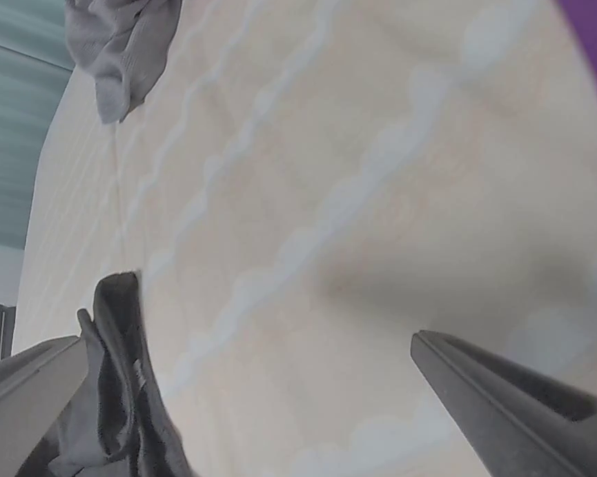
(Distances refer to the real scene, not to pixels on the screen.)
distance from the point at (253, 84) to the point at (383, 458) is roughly 18 cm
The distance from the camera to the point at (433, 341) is 10 cm.
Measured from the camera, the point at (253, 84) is 19 cm away.
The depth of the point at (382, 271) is 12 cm.
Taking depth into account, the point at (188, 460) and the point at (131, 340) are 9 cm apart.
